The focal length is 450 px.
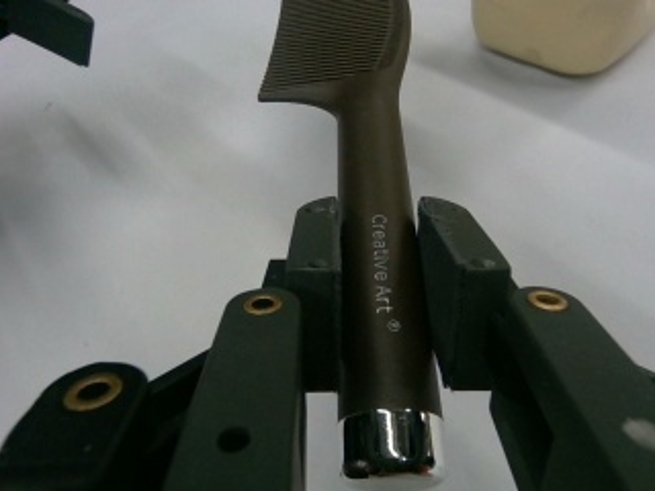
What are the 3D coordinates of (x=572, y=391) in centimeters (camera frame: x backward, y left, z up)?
(-5.1, -2.9, -1.7)

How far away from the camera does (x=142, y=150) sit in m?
0.277

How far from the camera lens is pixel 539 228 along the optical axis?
18.1cm

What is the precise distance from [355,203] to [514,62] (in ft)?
0.651

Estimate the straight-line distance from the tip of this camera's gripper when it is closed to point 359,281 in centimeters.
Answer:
2.7

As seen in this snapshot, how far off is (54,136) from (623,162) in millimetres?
338

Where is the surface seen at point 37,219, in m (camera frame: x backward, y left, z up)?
(-0.264, 0.168, 0.015)

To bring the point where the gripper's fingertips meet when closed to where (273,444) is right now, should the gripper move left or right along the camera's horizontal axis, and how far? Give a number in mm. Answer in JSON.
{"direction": "left", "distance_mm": 20}

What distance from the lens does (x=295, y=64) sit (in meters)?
0.141

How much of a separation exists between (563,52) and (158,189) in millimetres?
222

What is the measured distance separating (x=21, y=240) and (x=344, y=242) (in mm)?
242

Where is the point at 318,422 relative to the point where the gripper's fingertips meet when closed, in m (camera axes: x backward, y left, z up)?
(-0.050, 0.017, -0.058)

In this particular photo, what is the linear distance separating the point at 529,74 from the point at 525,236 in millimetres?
105

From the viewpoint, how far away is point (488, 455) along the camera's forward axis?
142 millimetres

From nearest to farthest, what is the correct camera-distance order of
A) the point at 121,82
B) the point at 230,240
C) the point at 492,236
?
1. the point at 492,236
2. the point at 230,240
3. the point at 121,82

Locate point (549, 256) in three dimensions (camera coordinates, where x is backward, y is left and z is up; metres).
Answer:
(-0.173, -0.089, -0.004)

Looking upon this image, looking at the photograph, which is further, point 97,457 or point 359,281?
point 359,281

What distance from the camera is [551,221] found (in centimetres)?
18.1

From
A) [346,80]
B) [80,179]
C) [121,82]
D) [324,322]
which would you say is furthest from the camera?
[121,82]

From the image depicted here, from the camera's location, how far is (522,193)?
0.193m

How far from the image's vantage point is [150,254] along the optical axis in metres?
0.227

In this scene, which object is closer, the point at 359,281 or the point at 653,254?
the point at 359,281

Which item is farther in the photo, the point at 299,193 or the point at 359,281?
the point at 299,193

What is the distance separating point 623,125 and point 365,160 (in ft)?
0.547

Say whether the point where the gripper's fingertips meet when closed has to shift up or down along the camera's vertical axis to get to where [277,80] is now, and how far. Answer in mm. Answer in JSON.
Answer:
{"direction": "up", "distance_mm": 58}

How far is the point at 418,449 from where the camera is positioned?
70 millimetres

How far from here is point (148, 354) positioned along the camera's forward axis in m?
0.195
